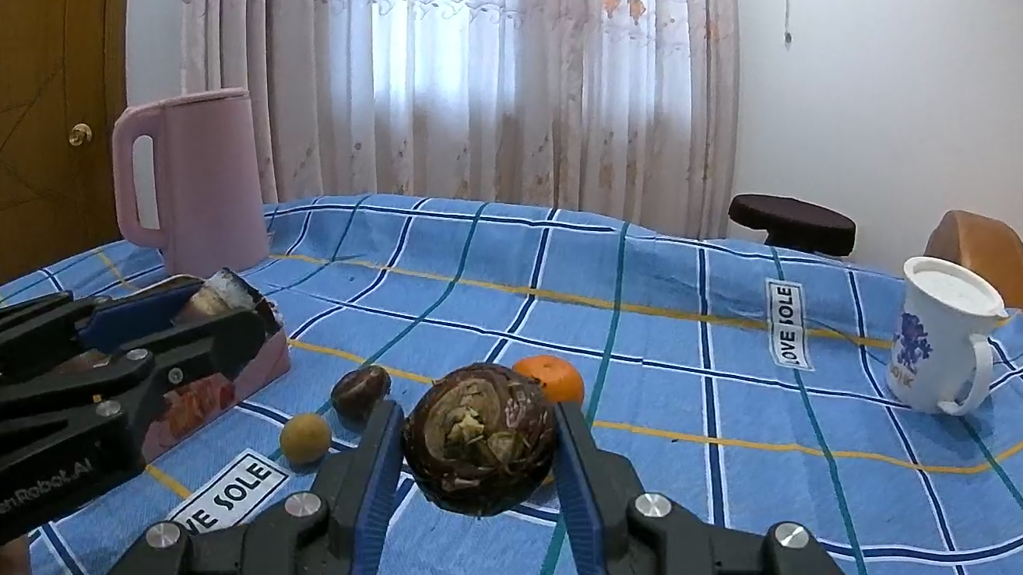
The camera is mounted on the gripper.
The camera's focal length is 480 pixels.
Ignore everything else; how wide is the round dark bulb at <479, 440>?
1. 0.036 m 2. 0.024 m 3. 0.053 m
1
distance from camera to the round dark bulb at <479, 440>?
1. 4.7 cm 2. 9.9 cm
2
